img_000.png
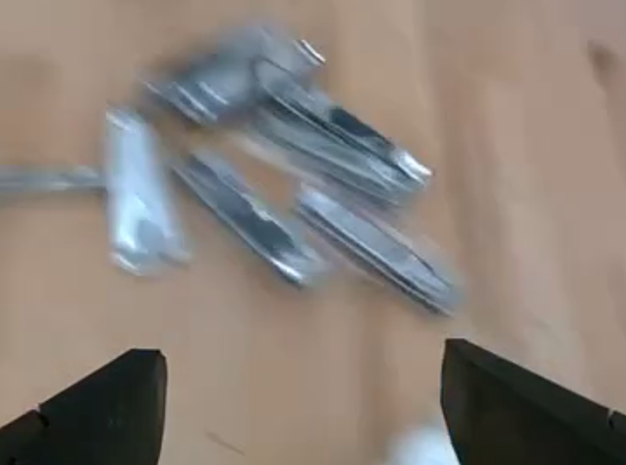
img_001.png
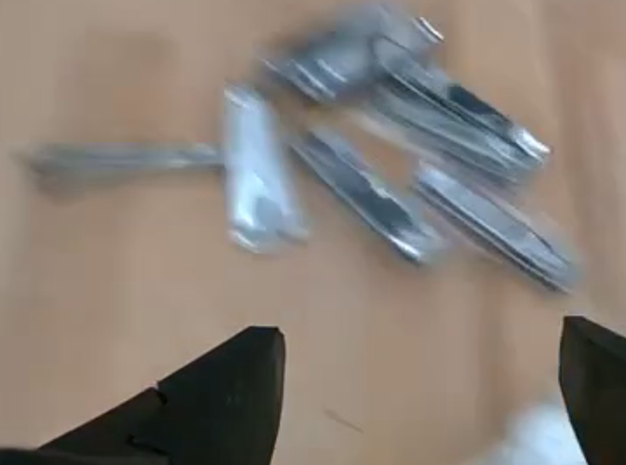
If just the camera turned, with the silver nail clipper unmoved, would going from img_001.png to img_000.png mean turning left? No.
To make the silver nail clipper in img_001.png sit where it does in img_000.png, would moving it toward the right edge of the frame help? No.
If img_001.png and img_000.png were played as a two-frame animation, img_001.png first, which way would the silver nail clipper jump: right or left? Left.
